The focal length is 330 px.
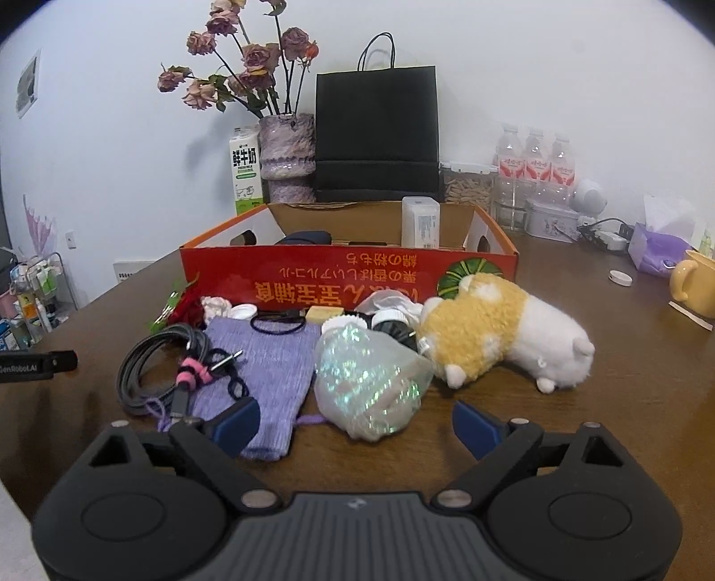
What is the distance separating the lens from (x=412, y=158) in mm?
599

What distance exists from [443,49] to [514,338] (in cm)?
71.0

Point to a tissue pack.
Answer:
(662, 246)

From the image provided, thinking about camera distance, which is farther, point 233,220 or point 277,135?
point 277,135

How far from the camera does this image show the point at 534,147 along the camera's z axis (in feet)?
1.933

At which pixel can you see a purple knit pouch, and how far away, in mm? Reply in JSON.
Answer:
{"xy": [264, 362], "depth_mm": 250}

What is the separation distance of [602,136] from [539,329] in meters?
0.703

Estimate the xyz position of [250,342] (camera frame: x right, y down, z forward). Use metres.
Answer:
(-0.089, 0.016, 0.262)

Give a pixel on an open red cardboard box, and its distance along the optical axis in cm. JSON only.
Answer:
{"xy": [349, 277], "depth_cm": 29.5}

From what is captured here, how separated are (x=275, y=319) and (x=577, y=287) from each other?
1.248 feet

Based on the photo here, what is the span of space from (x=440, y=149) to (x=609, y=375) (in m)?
0.631

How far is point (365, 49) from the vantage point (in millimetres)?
566

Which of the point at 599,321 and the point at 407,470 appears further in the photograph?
the point at 599,321

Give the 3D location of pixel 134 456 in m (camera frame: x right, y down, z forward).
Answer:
(-0.054, 0.032, 0.062)

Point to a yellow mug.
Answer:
[695, 281]

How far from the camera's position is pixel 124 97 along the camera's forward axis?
74.7cm

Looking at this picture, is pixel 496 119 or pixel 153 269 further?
pixel 496 119

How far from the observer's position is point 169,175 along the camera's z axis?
0.870 meters

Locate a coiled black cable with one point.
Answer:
[157,362]

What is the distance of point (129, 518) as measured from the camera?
0.041 metres

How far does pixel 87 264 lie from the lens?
1.191m

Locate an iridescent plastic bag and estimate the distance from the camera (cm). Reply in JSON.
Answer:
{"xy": [369, 380], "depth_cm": 16.2}

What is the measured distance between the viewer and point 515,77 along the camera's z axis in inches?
21.06
